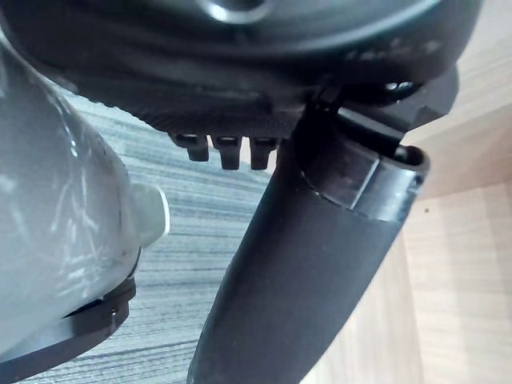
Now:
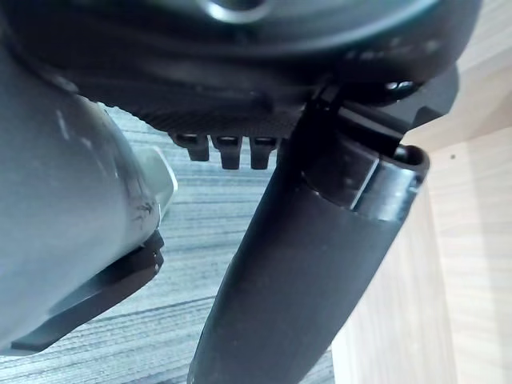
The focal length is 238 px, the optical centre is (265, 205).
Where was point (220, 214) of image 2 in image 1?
[192, 247]
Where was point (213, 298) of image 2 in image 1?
[171, 344]
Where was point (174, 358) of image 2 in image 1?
out of view
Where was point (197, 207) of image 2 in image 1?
[167, 238]
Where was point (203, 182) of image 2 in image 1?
[179, 212]
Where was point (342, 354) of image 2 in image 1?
out of view
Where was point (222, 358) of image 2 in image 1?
on the gripper
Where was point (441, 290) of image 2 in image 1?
[415, 347]
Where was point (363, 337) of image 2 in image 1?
out of view
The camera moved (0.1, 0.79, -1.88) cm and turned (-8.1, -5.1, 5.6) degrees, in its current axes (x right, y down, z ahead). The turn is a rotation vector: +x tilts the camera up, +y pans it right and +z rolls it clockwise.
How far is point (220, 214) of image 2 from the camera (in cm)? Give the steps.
In image 1: (192, 247)
Lens distortion: small
Without the rotation = (192, 247) rotated by (8.1, 5.1, -5.6) degrees = (218, 218)
Shift in y = 218 - 214 = 4 px, too small to triangulate
Depth by eye ≈ 48.8 cm
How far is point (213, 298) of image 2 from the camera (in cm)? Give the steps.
In image 1: (171, 344)
Lens distortion: small
Without the rotation = (171, 344) rotated by (8.1, 5.1, -5.6) degrees = (211, 306)
Shift in y = 306 - 298 = 8 px, too small to triangulate
Depth by eye ≈ 45.8 cm
